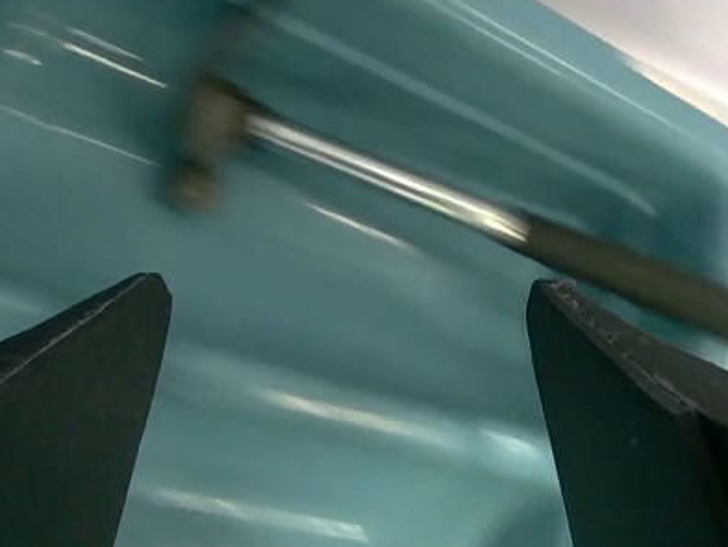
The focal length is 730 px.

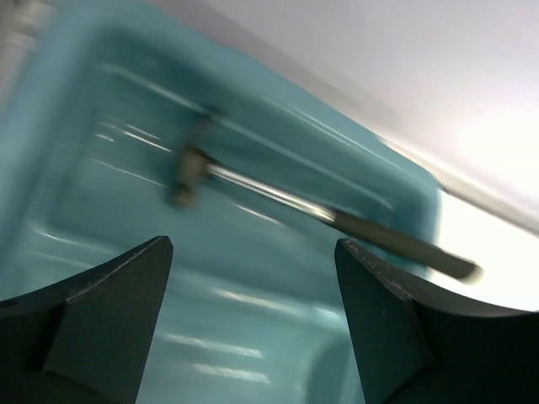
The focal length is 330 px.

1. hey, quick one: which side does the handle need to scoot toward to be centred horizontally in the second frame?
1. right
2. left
2. left
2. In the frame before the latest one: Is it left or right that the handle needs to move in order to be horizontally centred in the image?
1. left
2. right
1. left
